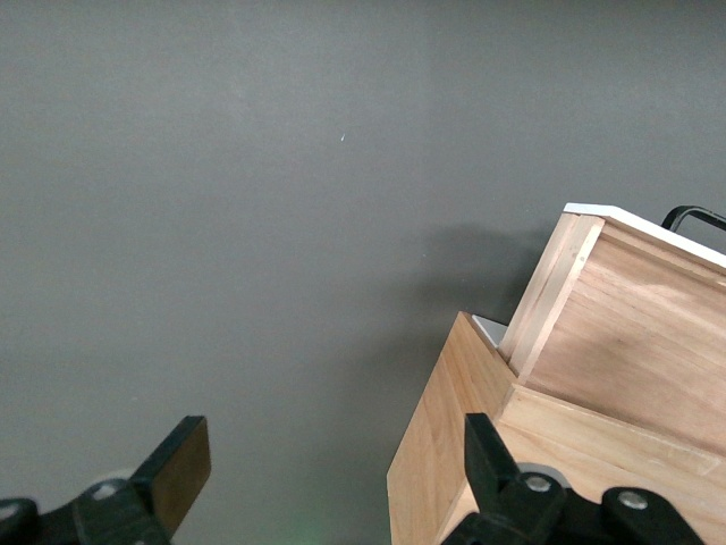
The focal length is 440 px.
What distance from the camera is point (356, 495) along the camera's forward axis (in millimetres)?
626

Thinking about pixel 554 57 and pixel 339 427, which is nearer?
pixel 554 57

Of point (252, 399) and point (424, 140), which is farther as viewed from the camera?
point (252, 399)

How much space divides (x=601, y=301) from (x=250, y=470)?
0.503 metres

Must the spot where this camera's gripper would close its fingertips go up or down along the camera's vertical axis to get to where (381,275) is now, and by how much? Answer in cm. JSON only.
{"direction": "up", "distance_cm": 6.5}

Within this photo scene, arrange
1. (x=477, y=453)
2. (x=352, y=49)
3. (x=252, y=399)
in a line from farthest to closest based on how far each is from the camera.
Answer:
(x=252, y=399), (x=352, y=49), (x=477, y=453)

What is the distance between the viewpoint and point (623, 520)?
0.091 m

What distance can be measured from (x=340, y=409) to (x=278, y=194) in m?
0.293

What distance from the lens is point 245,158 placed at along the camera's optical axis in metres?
0.514

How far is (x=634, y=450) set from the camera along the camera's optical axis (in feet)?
1.192

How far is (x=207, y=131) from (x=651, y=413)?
1.877 ft

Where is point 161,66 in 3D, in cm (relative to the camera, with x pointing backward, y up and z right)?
(-49.0, 23.7, -23.0)

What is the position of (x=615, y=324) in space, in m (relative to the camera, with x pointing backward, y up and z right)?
(-0.428, -0.046, 0.244)

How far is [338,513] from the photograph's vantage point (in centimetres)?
63.4

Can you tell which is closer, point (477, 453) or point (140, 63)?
point (477, 453)

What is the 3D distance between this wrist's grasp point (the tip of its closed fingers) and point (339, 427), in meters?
0.459

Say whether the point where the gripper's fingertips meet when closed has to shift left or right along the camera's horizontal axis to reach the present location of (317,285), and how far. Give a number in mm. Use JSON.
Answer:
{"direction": "left", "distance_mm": 52}

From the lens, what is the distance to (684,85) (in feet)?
1.629

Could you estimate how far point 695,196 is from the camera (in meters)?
0.526

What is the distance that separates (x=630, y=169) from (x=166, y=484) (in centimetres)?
57.4

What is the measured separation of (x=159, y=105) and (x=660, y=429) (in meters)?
0.649

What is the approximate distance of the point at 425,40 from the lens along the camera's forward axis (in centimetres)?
48.5

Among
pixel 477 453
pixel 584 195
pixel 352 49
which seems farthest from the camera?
pixel 584 195

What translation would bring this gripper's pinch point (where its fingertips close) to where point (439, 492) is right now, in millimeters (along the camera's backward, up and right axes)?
(-256, -144, 80)

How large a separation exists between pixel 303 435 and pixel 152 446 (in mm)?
212

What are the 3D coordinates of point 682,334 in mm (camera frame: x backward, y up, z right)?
(-428, -56, 311)

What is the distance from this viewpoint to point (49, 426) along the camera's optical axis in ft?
1.964
